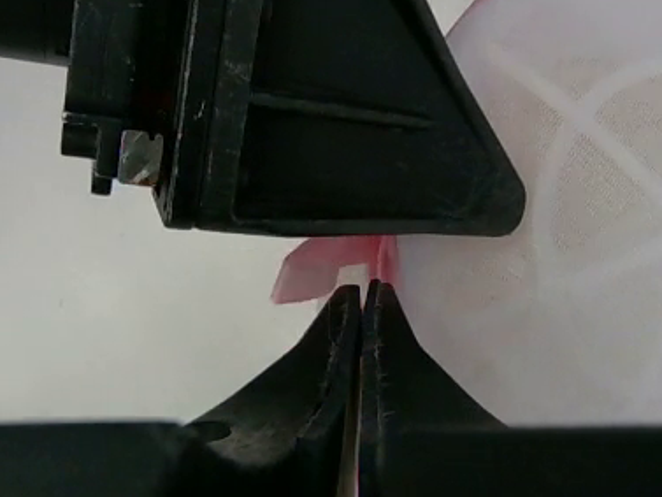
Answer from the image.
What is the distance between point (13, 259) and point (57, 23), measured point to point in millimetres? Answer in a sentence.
Taking depth into account, point (13, 259) and point (57, 23) are 351 mm apart.
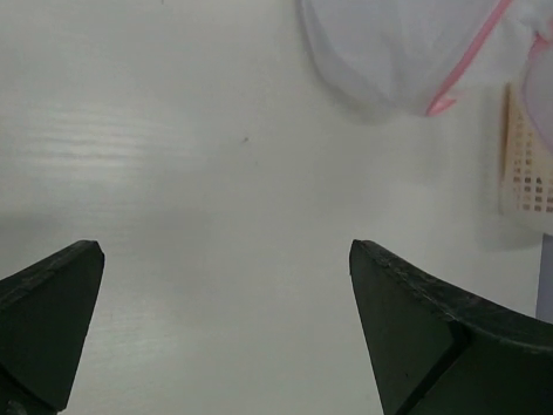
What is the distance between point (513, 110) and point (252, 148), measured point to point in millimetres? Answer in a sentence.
Taking depth into account, point (513, 110) and point (252, 148) are 398 mm apart.
